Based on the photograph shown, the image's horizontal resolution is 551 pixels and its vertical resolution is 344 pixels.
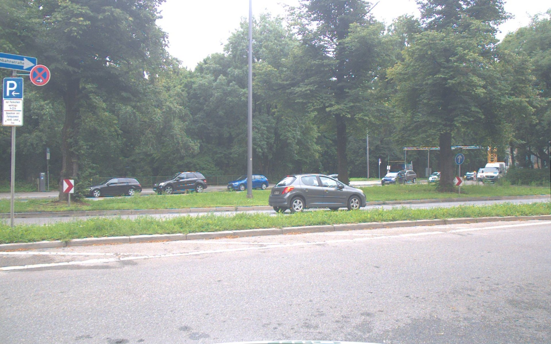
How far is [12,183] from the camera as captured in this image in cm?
4138

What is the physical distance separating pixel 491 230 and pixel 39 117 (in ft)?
110

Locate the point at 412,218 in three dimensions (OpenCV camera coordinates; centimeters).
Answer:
(366, 130, 1283)

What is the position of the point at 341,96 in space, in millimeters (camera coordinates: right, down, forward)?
(3764, -4289, 28534)

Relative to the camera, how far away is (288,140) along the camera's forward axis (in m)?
50.9

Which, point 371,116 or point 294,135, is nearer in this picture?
point 371,116

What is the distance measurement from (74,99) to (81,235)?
11.1 meters

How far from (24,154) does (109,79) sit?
3044cm

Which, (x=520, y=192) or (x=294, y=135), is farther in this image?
(x=294, y=135)

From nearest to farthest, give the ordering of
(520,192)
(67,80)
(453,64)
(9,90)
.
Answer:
(67,80) → (453,64) → (520,192) → (9,90)

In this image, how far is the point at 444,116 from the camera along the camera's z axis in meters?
27.3

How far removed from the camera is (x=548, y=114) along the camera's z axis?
1434 inches

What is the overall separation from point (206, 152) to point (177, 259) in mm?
48374

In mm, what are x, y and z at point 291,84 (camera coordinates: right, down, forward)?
(695, -5044, 28936)

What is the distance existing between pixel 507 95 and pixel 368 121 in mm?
8271

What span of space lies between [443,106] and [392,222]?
61.7 feet

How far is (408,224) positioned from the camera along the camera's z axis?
12410 mm

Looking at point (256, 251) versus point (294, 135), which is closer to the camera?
point (256, 251)

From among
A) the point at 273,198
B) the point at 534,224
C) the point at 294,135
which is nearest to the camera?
the point at 534,224

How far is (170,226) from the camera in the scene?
10296mm

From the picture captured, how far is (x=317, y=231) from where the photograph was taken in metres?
11.3

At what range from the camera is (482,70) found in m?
26.6

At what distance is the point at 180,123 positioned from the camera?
1936 inches
